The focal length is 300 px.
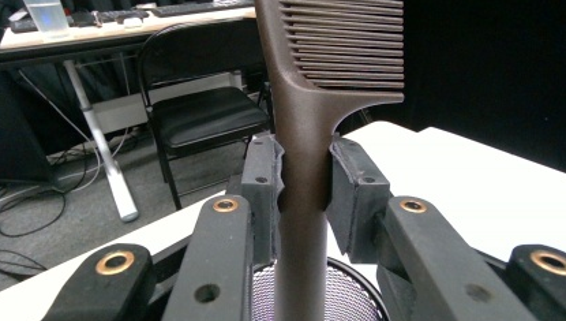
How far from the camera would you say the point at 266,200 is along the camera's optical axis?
0.259 feet

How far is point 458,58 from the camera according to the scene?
1.012m

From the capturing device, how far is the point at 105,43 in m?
0.776

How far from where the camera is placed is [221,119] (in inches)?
42.86

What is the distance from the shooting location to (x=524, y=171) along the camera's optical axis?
403mm

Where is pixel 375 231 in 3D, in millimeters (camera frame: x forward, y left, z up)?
(82, -26, -20)

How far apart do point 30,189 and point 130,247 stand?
1825 mm

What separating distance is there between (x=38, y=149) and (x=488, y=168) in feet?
4.953

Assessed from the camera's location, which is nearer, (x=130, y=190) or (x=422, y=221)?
(x=422, y=221)

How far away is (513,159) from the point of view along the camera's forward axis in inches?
16.78

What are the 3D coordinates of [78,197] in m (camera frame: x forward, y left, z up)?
(1.418, 0.989, -0.178)

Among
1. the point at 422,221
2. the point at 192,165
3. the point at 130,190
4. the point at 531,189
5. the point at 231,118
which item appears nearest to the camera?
the point at 422,221

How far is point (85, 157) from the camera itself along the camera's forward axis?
5.470 feet

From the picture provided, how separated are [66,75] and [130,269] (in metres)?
1.747

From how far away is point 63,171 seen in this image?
1.586 meters

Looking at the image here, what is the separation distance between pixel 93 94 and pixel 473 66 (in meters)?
1.745

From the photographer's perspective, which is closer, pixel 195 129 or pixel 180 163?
pixel 195 129

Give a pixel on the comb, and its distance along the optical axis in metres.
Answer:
(300,153), 0.098 metres
